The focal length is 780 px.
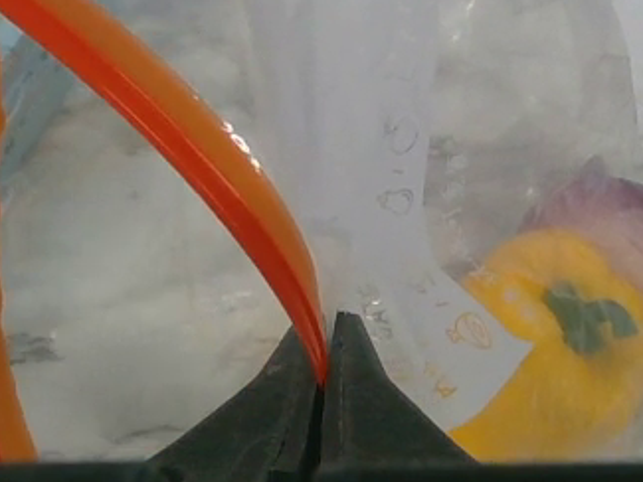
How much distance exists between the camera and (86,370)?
14.23 inches

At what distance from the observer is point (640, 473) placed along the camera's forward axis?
0.033 metres

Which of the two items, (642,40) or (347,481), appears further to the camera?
(642,40)

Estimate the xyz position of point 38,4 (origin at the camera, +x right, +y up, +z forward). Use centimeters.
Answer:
(-4.0, 3.3, 11.0)

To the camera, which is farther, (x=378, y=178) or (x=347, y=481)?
(x=378, y=178)

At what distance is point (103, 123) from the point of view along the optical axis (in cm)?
37.7

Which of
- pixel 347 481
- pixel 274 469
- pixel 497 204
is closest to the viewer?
pixel 347 481

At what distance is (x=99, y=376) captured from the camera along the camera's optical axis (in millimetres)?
361

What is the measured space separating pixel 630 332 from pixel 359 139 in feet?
0.498

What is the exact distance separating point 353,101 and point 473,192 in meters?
0.071

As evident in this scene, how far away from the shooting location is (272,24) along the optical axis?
373mm

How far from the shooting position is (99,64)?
0.112 meters

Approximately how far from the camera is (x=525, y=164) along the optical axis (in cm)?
36.1

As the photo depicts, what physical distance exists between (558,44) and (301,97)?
0.422ft

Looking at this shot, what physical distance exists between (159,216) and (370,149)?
104mm

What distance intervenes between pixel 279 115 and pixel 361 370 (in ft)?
0.882

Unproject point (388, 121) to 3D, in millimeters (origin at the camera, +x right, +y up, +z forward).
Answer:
(32, 56, 363)

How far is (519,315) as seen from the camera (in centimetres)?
25.5

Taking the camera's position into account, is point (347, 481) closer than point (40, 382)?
Yes

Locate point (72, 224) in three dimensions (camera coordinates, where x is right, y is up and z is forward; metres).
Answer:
(-0.117, 0.008, 0.371)

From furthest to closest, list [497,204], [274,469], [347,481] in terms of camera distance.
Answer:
[497,204] > [274,469] > [347,481]

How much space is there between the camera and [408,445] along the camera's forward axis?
0.085m
